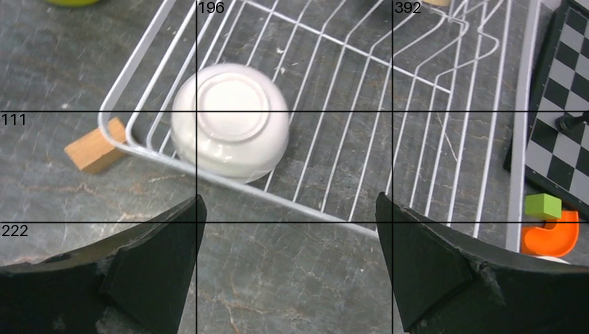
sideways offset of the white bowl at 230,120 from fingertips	left by 4.7 cm
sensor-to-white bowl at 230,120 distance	23.7 cm
